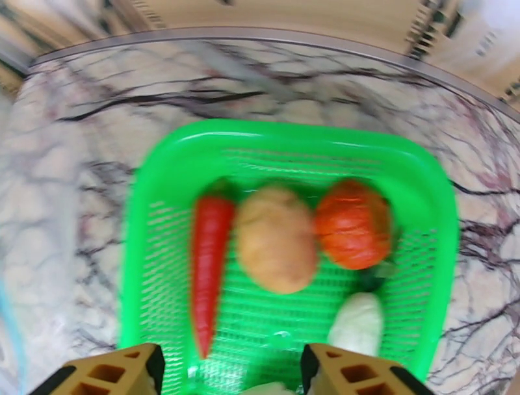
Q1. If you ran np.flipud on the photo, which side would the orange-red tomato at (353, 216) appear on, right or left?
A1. right

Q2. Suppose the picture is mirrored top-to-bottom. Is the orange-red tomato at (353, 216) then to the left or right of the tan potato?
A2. right

